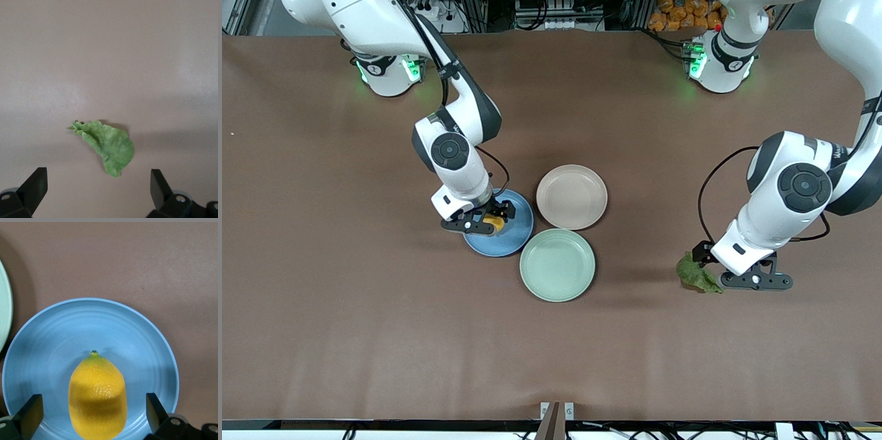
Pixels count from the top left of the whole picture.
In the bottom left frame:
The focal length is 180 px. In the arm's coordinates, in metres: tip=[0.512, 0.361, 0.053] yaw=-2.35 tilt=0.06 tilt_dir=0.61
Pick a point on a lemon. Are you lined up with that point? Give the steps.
Lemon: pixel (97, 401)
Where the gripper would land: (94, 395)
Offset right in the picture ≈ 0.004 m
Offset up in the picture ≈ -0.001 m
Picture right, in the arm's axes = (cos(yaw), sin(yaw)) = (cos(-2.35), sin(-2.35)) = (-0.703, -0.711)
Picture up, in the arm's axes = (-sin(yaw), cos(yaw)) = (0.711, -0.703)
Move = offset right × picture right + offset up × picture up = 0.004 × (-0.703, -0.711) + (-0.001) × (0.711, -0.703) = (-0.004, -0.002) m
Target = tip + move = (0.512, 0.361) + (-0.004, -0.002) = (0.508, 0.359) m
Distance to move = √((-0.004)² + (-0.002)²) = 0.004 m
Lined up (within 0.02 m)? 0.004 < 0.02, so yes
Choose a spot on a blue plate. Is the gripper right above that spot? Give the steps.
Blue plate: pixel (141, 335)
Where the gripper would land: (94, 395)
Offset right in the picture ≈ 0.048 m
Offset up in the picture ≈ 0.051 m
Picture right, in the arm's axes = (cos(yaw), sin(yaw)) = (cos(-2.35), sin(-2.35)) = (-0.703, -0.711)
Picture up, in the arm's axes = (-sin(yaw), cos(yaw)) = (0.711, -0.703)
Move = offset right × picture right + offset up × picture up = 0.048 × (-0.703, -0.711) + 0.051 × (0.711, -0.703) = (0.003, -0.070) m
Target = tip + move = (0.512, 0.361) + (0.003, -0.070) = (0.515, 0.291) m
Distance to move = √(0.003² + (-0.070)²) = 0.070 m
Lined up (within 0.02 m)? 0.070 ≥ 0.02, so no
